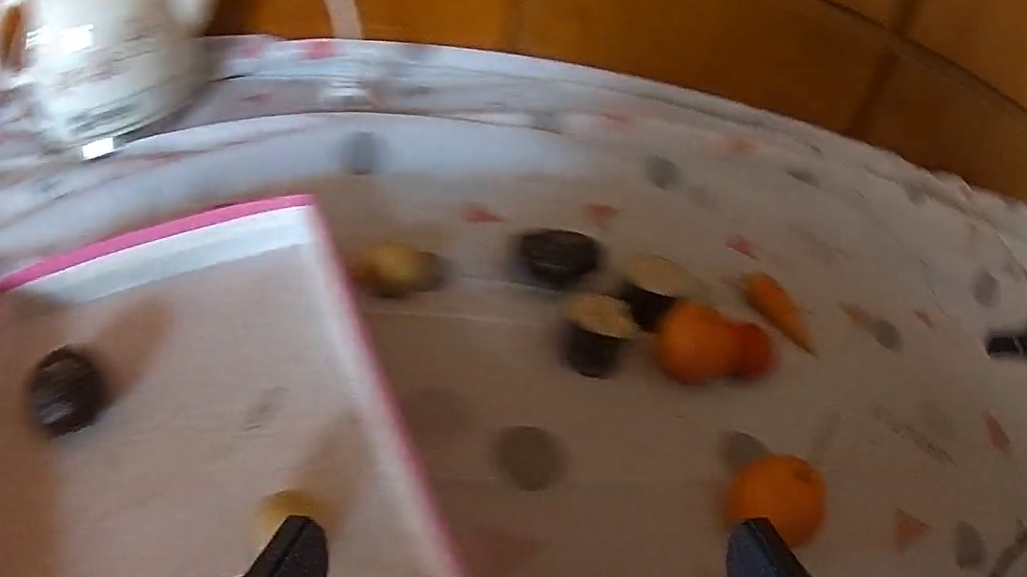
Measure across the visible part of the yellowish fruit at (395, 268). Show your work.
True span ~ 2.8 cm
Edge pixels: (390, 241), (401, 297)
Span in pixels = sqrt((401 - 390)**2 + (297 - 241)**2) = 57 px
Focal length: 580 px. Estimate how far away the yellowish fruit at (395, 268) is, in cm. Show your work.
Distance from the camera = focal length * true span / span in pixels = 580 * 2.8 / 57 = 28.5 cm
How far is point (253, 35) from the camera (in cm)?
44.2
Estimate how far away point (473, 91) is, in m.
0.455
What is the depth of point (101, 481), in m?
0.183
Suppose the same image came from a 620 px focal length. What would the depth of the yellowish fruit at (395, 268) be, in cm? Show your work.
Distance from the camera = focal length * true span / span in pixels = 620 * 2.8 / 57 = 30.5 cm
